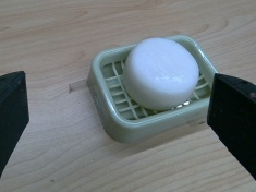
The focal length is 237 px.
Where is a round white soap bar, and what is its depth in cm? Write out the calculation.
Pixel: (160, 72)
Endpoints: (126, 58), (193, 91)
Size in the image = √((193 − 126)² + (91 − 58)²) = 75 px
Actual size ≈ 6.3 cm
Distance from the camera = focal length × actual size / size in the image = 237 × 6.3 / 75 = 19.9 cm
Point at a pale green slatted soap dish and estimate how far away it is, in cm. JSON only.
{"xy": [116, 121], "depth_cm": 19.9}
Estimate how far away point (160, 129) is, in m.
0.218
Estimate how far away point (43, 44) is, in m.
0.270
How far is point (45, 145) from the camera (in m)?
0.211
